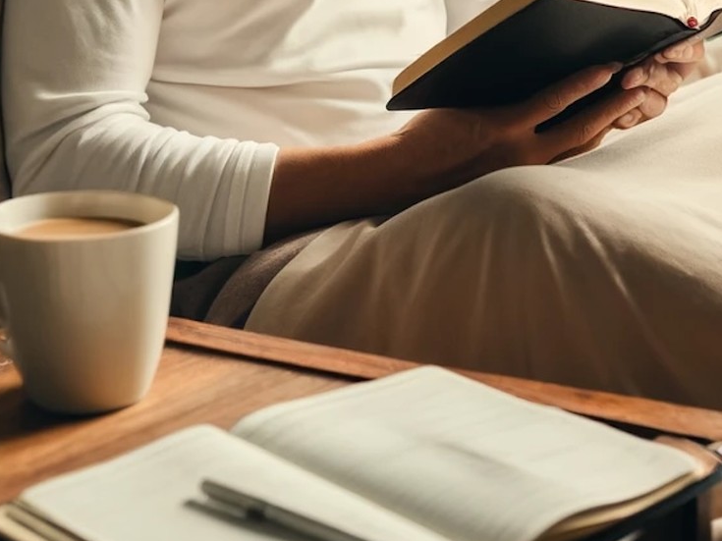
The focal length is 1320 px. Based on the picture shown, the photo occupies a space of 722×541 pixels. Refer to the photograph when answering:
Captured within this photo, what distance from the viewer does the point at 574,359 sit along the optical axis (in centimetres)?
89

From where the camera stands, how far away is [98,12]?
3.53 ft

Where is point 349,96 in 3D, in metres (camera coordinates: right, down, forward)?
(-0.01, -0.17, 1.27)

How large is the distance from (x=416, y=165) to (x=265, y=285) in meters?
0.18

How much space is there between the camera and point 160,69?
120cm

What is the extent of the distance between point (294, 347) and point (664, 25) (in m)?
0.42

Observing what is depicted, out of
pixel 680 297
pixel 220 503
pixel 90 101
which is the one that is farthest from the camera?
pixel 90 101

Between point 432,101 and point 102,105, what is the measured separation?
27 cm

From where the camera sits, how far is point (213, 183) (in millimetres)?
1074

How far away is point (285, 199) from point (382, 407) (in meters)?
0.44

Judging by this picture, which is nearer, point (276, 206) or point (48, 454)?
point (48, 454)

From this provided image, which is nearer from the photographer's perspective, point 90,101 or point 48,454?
point 48,454

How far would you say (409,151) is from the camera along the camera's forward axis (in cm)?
113

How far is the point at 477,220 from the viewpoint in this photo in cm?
89

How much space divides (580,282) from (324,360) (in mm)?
190

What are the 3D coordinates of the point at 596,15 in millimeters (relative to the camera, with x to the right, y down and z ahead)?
(168, -182, 936)

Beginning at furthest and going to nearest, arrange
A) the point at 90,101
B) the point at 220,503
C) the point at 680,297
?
the point at 90,101
the point at 680,297
the point at 220,503

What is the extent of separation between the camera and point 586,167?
3.55 feet

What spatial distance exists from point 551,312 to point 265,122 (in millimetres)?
425

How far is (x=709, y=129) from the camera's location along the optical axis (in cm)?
115

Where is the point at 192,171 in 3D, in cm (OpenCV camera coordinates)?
(-14, -8, 107)

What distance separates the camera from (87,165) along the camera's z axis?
1.08 meters
